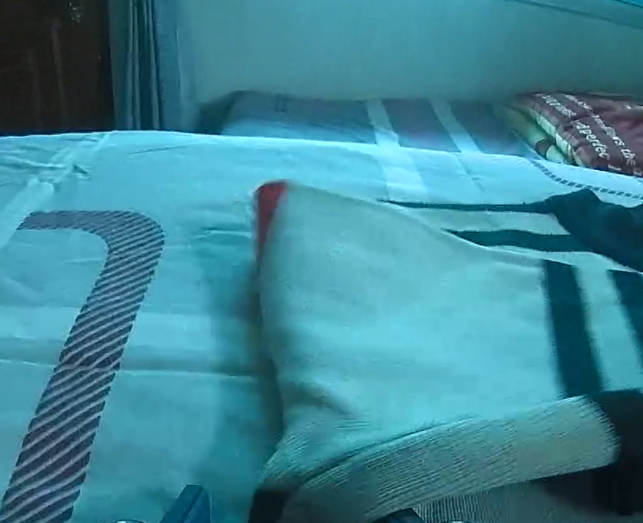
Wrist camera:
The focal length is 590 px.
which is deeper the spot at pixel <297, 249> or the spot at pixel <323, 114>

the spot at pixel <323, 114>

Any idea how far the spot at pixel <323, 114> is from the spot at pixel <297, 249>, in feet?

roughly 4.5 ft

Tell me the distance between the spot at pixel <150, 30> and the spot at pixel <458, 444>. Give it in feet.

roughly 5.2 ft

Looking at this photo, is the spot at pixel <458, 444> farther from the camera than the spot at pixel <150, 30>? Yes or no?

no

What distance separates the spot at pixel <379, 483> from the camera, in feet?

roughly 0.4 ft

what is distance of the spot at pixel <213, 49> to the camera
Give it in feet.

roughly 5.4 ft

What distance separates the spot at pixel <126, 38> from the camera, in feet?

roughly 4.9 ft

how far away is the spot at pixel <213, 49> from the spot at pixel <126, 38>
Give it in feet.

roughly 0.9 ft

